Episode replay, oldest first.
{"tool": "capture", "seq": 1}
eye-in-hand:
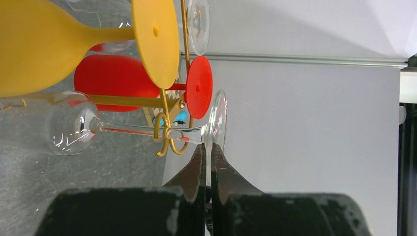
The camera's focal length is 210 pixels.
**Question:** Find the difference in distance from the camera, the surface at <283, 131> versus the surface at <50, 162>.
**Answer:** Around 49.4 cm.

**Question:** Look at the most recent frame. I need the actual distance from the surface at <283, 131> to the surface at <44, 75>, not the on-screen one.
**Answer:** Around 89.4 cm.

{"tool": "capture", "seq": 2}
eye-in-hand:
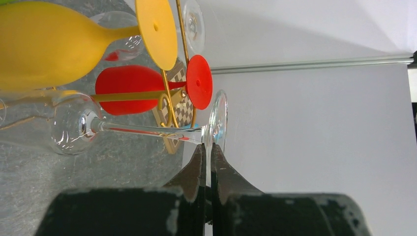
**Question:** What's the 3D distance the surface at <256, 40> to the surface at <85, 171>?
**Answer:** Around 71.7 cm.

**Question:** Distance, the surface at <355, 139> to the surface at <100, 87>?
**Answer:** Around 93.5 cm.

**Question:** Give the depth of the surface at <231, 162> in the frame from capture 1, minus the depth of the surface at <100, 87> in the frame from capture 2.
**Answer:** 62.6 cm.

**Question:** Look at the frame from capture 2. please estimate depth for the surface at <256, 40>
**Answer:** Around 82.5 cm.

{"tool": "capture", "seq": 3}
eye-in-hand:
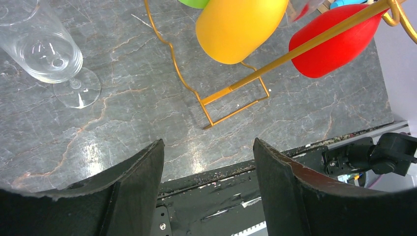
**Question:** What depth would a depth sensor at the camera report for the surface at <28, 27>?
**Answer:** Around 15.7 cm.

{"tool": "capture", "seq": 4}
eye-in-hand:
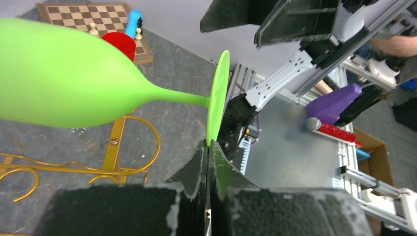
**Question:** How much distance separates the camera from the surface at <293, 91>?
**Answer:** Around 92.0 cm.

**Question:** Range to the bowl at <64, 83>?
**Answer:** Around 13.5 cm.

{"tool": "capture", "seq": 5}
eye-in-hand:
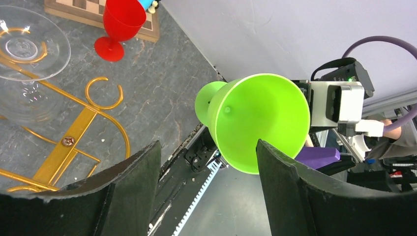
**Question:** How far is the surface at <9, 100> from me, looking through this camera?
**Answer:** Around 42.3 cm.

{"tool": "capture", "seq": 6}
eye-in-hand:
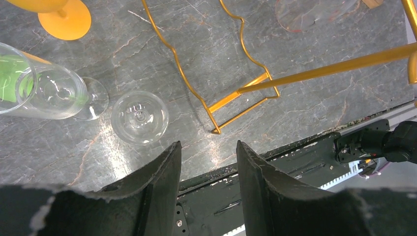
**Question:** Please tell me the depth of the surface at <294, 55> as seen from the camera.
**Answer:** Around 49.7 cm.

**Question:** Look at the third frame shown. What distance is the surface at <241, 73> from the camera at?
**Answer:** Around 49.2 cm.

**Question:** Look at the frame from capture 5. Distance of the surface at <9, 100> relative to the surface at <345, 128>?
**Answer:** Around 58.9 cm.

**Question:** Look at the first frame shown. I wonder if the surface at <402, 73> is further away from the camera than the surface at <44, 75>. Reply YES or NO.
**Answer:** YES.

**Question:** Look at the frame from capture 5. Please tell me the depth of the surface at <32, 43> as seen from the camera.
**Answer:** Around 18.6 cm.

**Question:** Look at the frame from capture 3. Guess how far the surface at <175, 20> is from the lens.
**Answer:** Around 44.8 cm.

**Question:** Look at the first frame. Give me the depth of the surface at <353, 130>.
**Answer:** Around 86.6 cm.

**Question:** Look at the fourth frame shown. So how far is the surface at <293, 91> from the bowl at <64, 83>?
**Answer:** Around 90.8 cm.

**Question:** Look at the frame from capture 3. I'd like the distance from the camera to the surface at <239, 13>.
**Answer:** Around 20.4 cm.

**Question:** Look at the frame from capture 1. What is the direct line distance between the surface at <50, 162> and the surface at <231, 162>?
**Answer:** Around 67.9 cm.

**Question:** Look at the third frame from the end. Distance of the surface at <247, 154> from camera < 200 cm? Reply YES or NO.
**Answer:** YES.

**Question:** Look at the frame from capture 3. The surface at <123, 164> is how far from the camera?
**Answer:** Around 10.1 cm.

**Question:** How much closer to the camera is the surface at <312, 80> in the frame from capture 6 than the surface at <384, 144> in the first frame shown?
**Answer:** 31.9 cm.

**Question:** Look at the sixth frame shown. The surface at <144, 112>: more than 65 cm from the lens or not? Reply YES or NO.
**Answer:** NO.

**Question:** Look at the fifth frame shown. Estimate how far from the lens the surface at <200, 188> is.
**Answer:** Around 61.6 cm.

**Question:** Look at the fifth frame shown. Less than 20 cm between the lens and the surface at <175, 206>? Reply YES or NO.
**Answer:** NO.

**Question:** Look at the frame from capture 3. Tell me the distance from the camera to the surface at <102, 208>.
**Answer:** Around 6.5 cm.

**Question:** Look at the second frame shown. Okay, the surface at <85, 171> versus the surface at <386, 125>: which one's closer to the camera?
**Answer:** The surface at <85, 171>.

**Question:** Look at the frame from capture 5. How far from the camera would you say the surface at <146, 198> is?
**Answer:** Around 11.5 cm.

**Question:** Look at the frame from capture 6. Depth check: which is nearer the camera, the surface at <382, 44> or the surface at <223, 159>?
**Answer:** The surface at <223, 159>.

